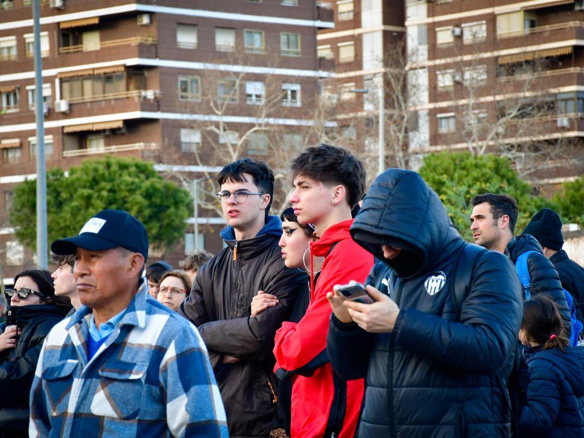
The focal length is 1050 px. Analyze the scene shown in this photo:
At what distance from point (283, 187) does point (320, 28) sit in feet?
54.7

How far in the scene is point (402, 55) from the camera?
217ft

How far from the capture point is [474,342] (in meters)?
4.19

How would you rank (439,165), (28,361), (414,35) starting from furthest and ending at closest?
(414,35)
(439,165)
(28,361)

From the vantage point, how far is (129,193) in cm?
5234

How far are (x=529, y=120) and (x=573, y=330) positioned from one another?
146 feet

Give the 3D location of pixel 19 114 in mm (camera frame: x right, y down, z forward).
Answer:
(-15968, -6120, 61581)

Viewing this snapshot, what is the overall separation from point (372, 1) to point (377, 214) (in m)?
69.4

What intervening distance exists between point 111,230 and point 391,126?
157 feet

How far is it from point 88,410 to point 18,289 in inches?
117

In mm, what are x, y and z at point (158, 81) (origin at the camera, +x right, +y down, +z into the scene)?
(-7356, -7583, 58026)

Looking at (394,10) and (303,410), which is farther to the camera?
(394,10)

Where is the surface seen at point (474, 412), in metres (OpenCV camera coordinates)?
(0.75, 0.79, 4.29)

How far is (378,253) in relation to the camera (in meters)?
4.63

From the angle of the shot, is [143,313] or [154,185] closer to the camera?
[143,313]

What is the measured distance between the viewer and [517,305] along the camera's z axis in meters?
4.40

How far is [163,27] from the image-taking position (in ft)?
192

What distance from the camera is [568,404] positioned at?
6.77 meters

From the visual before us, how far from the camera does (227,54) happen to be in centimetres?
5884

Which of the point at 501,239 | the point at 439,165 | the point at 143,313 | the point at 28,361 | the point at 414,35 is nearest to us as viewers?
the point at 143,313

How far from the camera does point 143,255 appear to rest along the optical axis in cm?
437

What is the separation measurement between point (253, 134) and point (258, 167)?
5068 centimetres

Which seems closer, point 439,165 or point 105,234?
point 105,234
